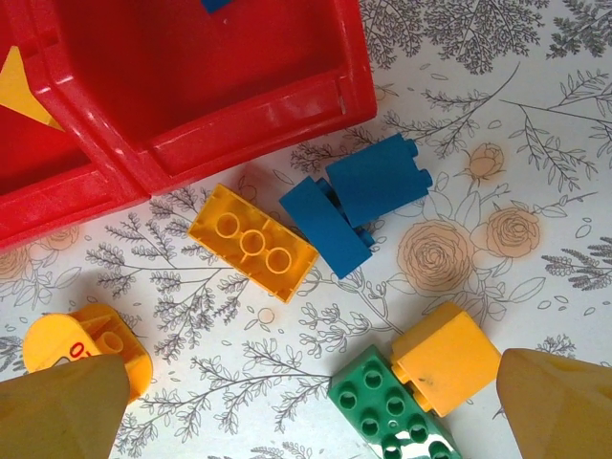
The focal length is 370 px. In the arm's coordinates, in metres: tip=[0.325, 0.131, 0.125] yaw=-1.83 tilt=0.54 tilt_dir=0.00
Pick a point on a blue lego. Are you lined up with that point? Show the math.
Blue lego: pixel (377, 181)
Going straight down, the gripper lands at: (342, 310)
Gap right in the picture ≈ 0.020 m
Gap up in the picture ≈ 0.063 m
Picture right, in the arm's axes = (cos(yaw), sin(yaw)) = (cos(-1.83), sin(-1.83)) = (-0.256, -0.967)
Picture up, in the arm's axes = (-sin(yaw), cos(yaw)) = (0.967, -0.256)
Move = gap right * picture right + gap up * picture up = 0.020 * (-0.256, -0.967) + 0.063 * (0.967, -0.256) = (0.056, -0.035) m
Goal = tip + move = (0.325, 0.131) + (0.056, -0.035) = (0.381, 0.096) m
Length of the move = sqrt(0.056^2 + (-0.035)^2) = 0.066 m
Lined up (within 0.02 m)? 0.066 >= 0.02, so no
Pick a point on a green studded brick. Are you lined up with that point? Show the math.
Green studded brick: pixel (381, 410)
Going straight down, the gripper lands at: (342, 310)
Gap right in the picture ≈ 0.019 m
Gap up in the picture ≈ -0.046 m
Picture right, in the arm's axes = (cos(yaw), sin(yaw)) = (cos(-1.83), sin(-1.83)) = (-0.256, -0.967)
Picture up, in the arm's axes = (-sin(yaw), cos(yaw)) = (0.967, -0.256)
Move = gap right * picture right + gap up * picture up = 0.019 * (-0.256, -0.967) + (-0.046) * (0.967, -0.256) = (-0.049, -0.007) m
Goal = tip + move = (0.325, 0.131) + (-0.049, -0.007) = (0.276, 0.124) m
Length of the move = sqrt((-0.049)^2 + (-0.007)^2) = 0.049 m
Lined up (within 0.02 m)? 0.049 >= 0.02, so no
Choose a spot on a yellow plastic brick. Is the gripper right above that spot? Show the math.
Yellow plastic brick: pixel (230, 227)
Going straight down, the gripper lands at: (342, 310)
Gap right in the picture ≈ -0.054 m
Gap up in the picture ≈ 0.046 m
Picture right, in the arm's axes = (cos(yaw), sin(yaw)) = (cos(-1.83), sin(-1.83)) = (-0.256, -0.967)
Picture up, in the arm's axes = (-sin(yaw), cos(yaw)) = (0.967, -0.256)
Move = gap right * picture right + gap up * picture up = -0.054 * (-0.256, -0.967) + 0.046 * (0.967, -0.256) = (0.058, 0.040) m
Goal = tip + move = (0.325, 0.131) + (0.058, 0.040) = (0.383, 0.171) m
Length of the move = sqrt(0.058^2 + 0.040^2) = 0.070 m
Lined up (within 0.02 m)? 0.070 >= 0.02, so no
